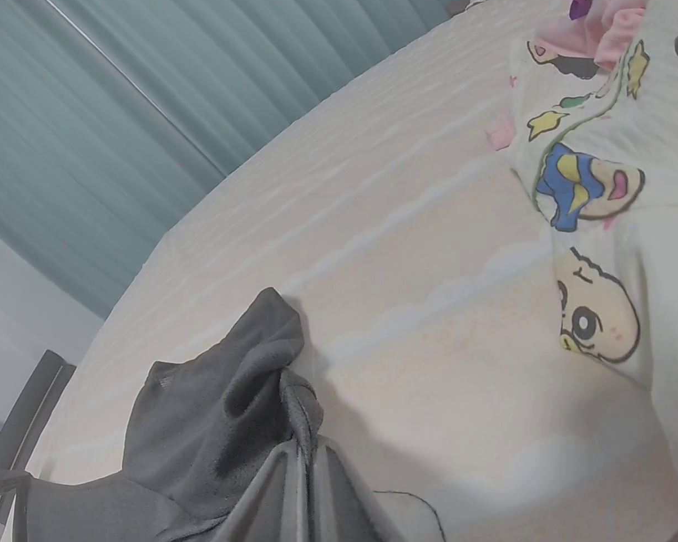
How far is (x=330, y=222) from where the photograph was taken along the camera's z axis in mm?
234

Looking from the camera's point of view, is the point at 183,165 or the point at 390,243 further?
the point at 183,165

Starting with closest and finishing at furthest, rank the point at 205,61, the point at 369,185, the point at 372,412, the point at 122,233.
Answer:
the point at 372,412
the point at 369,185
the point at 205,61
the point at 122,233

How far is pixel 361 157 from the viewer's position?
0.977 ft

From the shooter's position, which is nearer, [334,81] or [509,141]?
[509,141]

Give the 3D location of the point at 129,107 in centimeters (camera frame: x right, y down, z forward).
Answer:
(-100.8, -84.4, 110.1)

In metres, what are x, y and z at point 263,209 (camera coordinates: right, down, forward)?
(-0.101, -0.085, 0.380)

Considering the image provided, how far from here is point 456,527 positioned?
6.2 cm

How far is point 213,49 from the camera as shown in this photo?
3.313ft

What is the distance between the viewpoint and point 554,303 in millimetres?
92

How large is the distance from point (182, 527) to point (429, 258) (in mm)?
186

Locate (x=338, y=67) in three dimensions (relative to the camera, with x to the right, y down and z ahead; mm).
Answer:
(18, -895, 1131)

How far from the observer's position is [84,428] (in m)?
0.262

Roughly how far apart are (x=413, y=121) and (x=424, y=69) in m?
0.241

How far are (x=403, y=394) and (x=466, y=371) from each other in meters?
0.025

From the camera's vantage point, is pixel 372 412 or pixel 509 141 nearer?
pixel 372 412

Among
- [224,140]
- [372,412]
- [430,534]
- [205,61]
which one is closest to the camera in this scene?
[430,534]

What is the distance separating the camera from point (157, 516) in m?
0.107

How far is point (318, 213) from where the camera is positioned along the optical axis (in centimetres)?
26.1

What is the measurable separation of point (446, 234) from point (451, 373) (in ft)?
0.251

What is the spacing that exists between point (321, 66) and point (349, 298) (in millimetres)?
1326

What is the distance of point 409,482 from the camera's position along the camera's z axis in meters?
0.079

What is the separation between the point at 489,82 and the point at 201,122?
1352 mm
